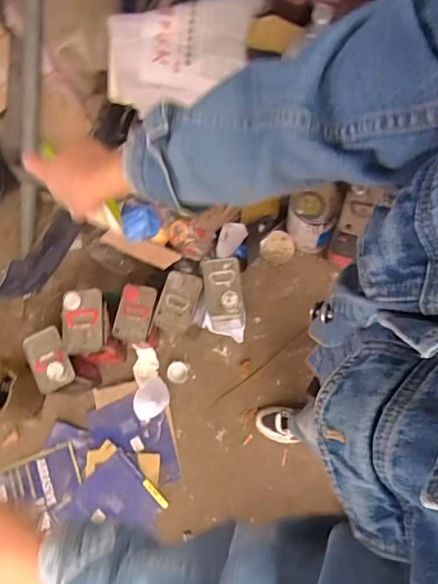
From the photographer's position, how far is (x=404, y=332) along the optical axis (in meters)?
0.23

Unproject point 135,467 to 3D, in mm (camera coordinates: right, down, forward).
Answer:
(-255, 537, 1386)

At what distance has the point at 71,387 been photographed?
1.32 m

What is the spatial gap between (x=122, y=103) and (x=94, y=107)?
345mm

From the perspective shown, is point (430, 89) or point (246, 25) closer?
point (430, 89)

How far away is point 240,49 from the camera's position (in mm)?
1068

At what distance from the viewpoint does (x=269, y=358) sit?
1.46 metres

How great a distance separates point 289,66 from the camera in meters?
0.32

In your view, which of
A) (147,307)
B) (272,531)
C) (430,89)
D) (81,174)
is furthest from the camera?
(147,307)

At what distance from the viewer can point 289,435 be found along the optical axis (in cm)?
135.1

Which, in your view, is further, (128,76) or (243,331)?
(243,331)

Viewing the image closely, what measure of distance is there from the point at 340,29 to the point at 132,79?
33.08 inches

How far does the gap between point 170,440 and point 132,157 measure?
113.3cm

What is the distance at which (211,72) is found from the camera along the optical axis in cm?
108.6

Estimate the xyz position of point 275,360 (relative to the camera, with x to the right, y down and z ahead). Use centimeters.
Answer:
(18.2, 21.9, 145.4)

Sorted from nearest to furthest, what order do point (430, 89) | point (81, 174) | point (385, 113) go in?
1. point (430, 89)
2. point (385, 113)
3. point (81, 174)

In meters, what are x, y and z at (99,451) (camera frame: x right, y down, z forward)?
(-0.363, 0.484, 1.382)

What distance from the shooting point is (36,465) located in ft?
4.63

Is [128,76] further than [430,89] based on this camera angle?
Yes

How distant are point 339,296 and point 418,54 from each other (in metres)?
0.15

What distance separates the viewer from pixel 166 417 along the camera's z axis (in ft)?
4.64

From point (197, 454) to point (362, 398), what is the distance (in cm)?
121.5

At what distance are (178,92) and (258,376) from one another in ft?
2.82
